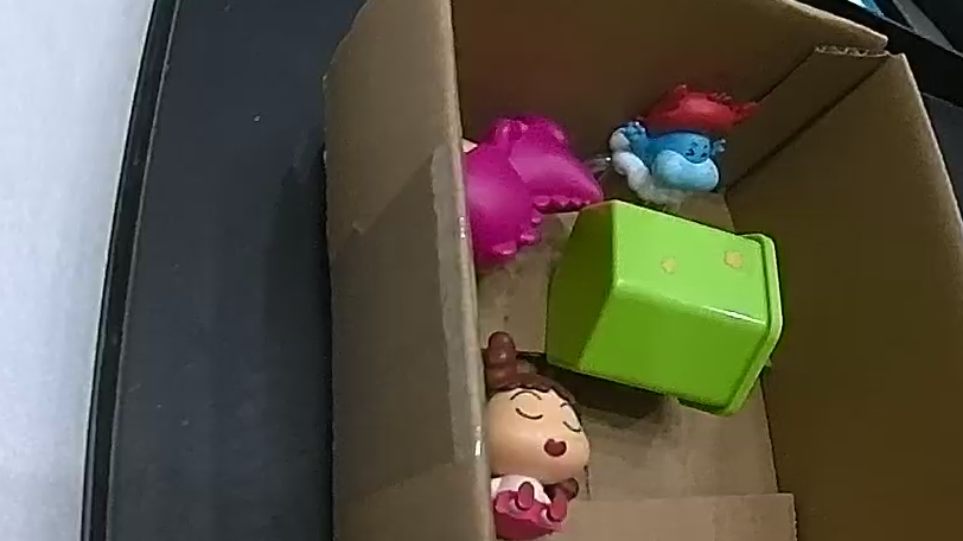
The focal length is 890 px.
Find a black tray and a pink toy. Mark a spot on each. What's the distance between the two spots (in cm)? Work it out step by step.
Black tray: at (211, 407), depth ≈ 23.5 cm
Pink toy: at (521, 177), depth ≈ 24.8 cm
Gap in the image plane ≈ 10.7 cm
Depth gap = 24.8 − 23.5 = 1.3 cm
Straight-line distance = √(gap in the image plane² + depth gap²) = √(10.7² + 1.3²) = 10.8 cm
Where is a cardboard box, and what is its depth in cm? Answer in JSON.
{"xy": [877, 434], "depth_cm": 24.5}
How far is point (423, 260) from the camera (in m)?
0.164
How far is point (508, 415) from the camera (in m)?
0.227
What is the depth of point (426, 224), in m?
0.163
